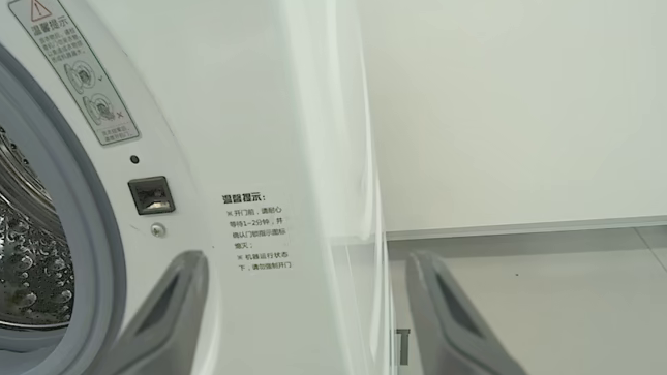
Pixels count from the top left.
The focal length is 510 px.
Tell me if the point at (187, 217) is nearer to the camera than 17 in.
yes

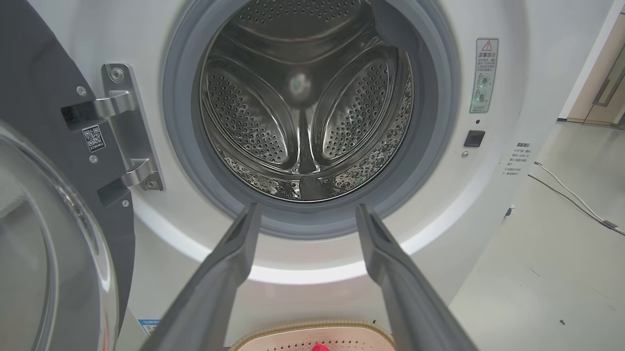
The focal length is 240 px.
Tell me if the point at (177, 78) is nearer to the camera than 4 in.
no

